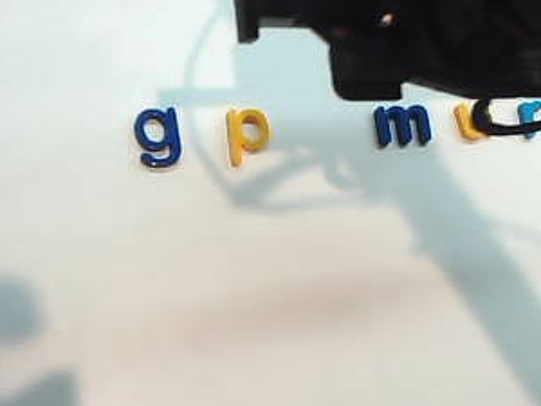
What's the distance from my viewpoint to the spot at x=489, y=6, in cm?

The depth is 25.0 cm.

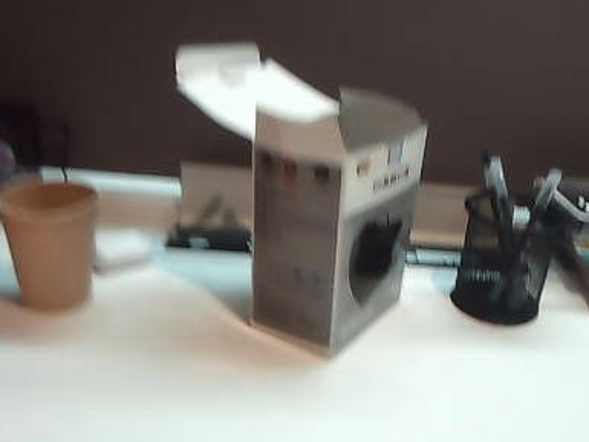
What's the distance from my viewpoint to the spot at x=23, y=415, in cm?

The depth is 47.3 cm.

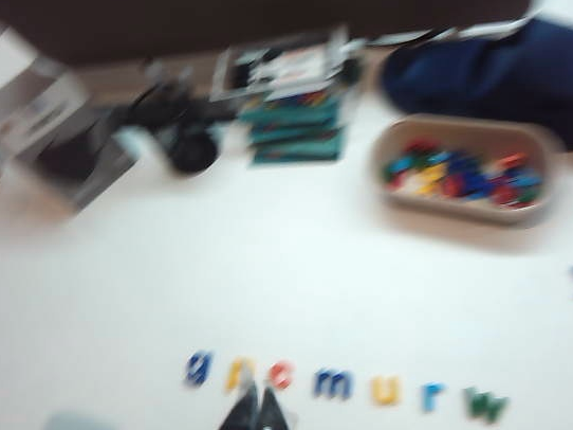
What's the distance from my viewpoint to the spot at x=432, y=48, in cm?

The depth is 59.8 cm.

